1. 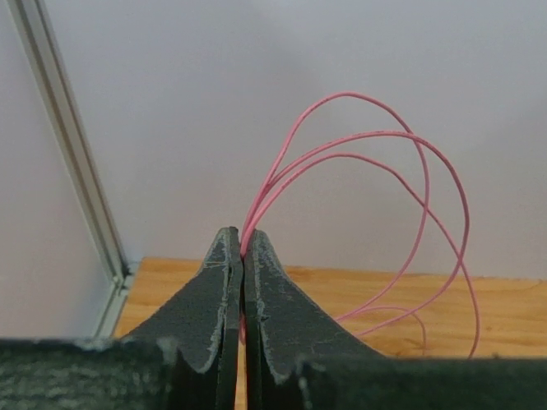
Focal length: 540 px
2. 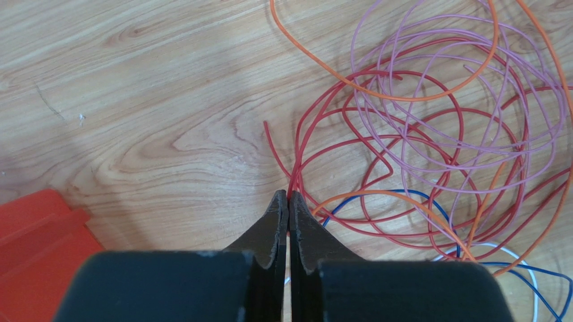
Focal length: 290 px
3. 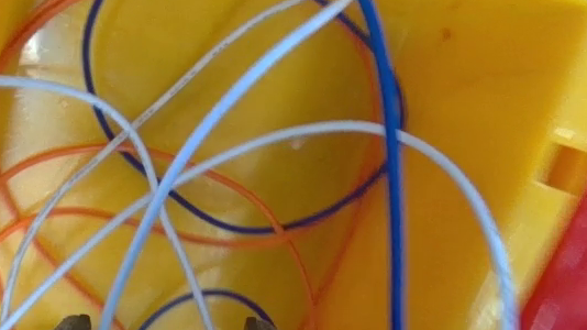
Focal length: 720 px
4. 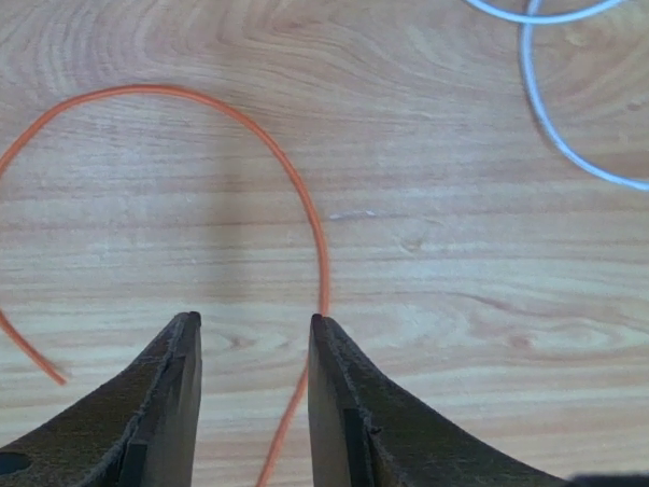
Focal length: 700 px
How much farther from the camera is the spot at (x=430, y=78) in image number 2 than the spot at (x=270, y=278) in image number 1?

0.062 m

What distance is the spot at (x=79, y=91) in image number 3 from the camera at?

0.176 m

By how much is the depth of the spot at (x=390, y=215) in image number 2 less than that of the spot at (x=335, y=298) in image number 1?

0.659 m

